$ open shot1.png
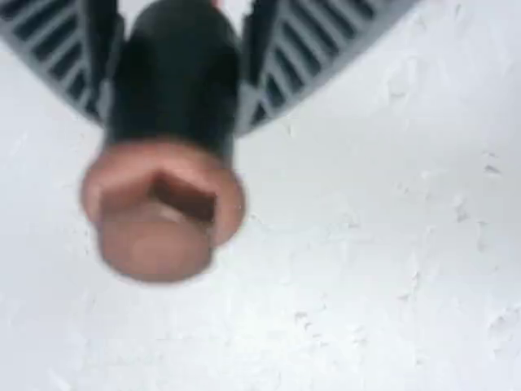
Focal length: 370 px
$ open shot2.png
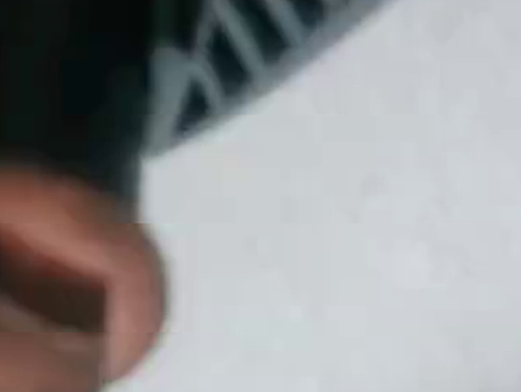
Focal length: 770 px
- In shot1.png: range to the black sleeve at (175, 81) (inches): 4.1
